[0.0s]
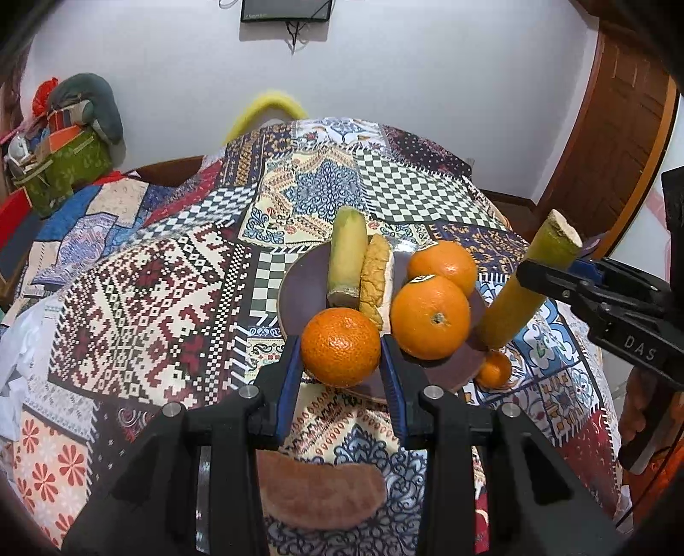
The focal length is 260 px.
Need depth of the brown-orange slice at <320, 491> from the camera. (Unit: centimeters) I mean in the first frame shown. Approximately 11.2 centimetres
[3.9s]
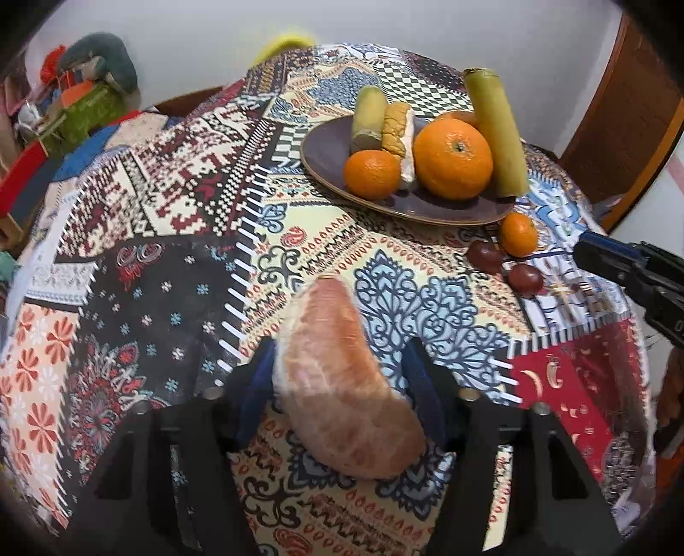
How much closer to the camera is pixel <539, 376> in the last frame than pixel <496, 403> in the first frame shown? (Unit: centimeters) 6.3 centimetres
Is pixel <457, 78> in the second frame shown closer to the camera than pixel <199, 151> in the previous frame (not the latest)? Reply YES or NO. YES
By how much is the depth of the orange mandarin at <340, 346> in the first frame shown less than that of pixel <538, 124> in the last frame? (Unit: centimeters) 121.4 centimetres
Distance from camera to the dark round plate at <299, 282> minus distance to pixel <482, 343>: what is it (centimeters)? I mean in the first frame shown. Approximately 3.8 centimetres
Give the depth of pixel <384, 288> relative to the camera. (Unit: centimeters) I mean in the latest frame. Approximately 14.7 centimetres
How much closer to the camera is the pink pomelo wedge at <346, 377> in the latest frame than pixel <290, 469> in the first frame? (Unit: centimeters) 3.1 centimetres
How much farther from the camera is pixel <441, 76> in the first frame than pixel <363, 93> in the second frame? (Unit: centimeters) 81.8 centimetres
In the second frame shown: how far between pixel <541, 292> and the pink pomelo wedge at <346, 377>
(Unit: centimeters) Approximately 15.4 centimetres
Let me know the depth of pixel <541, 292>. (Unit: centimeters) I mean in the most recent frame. Approximately 14.9 centimetres
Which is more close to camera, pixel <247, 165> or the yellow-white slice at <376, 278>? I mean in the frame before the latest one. The yellow-white slice at <376, 278>
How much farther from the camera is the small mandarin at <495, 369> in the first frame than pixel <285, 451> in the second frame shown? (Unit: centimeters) 8.9 centimetres
